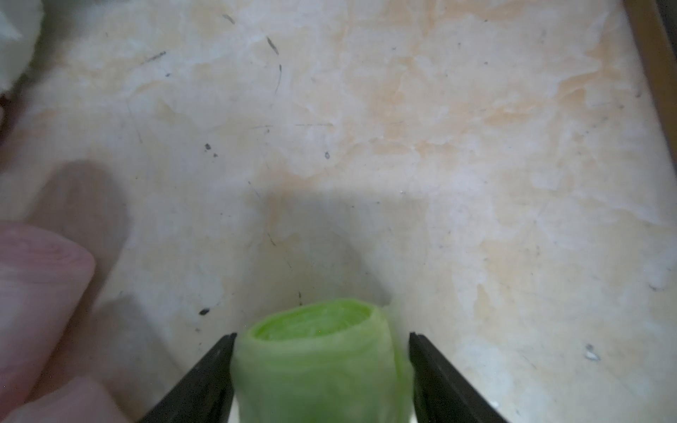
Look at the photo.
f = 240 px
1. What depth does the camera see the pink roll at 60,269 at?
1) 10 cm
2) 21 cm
1)
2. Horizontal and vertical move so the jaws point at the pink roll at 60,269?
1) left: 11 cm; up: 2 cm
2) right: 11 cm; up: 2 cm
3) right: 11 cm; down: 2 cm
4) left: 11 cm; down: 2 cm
1)
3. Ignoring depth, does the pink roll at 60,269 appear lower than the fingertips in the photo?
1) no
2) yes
1)
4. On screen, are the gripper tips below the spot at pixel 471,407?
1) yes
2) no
2)
